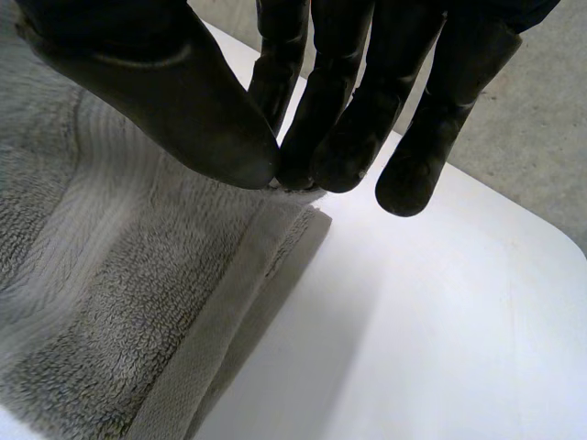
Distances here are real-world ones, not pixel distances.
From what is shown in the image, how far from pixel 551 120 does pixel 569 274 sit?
21.1cm

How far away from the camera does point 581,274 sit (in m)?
0.47

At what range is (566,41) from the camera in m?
0.46

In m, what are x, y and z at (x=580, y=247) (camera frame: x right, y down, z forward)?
(0.439, 0.047, 0.541)

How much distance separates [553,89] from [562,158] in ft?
0.32

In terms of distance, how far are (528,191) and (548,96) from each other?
0.14m

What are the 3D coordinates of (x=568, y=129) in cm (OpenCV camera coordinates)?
(38.3, -12.0, 49.3)

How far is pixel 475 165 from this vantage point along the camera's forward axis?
0.56 m

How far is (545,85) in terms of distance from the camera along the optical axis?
48.5cm

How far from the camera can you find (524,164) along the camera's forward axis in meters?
0.53

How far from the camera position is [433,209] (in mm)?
428

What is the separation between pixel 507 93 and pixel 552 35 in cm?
8.1

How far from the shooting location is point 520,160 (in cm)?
53.2

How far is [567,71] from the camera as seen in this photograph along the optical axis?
469 millimetres

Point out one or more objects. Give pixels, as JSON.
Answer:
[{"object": "towel", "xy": [111, 303]}]
